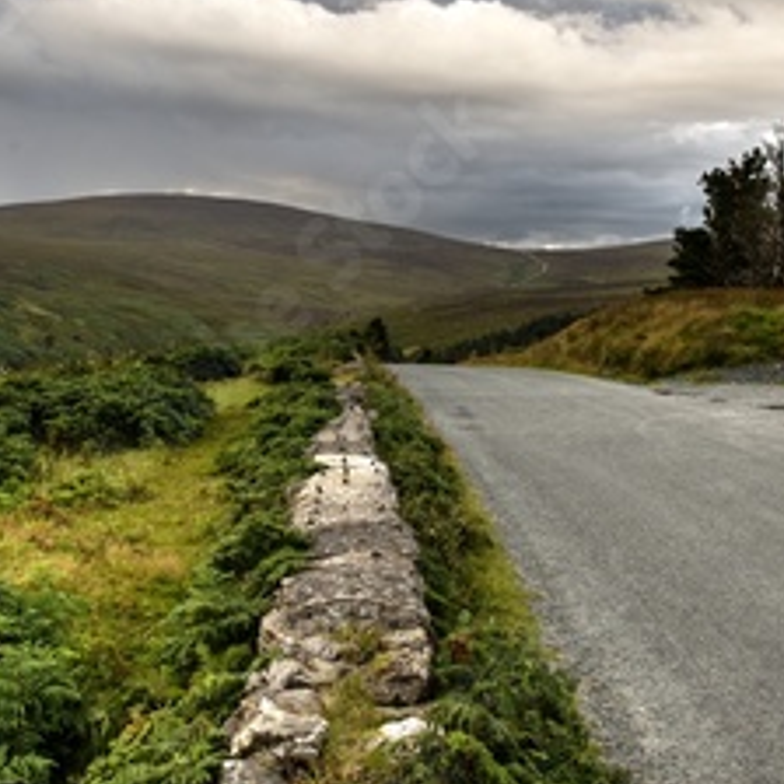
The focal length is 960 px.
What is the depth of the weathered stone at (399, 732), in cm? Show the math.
Opposite edges: (375, 739), (429, 725)
True span ≈ 35.0 cm
Span in pixels = sqrt((429 - 375)^2 + (739 - 725)^2) = 56 px
Depth = focal length * true span / span in pixels = 960 * 35.0 / 56 = 600.0 cm
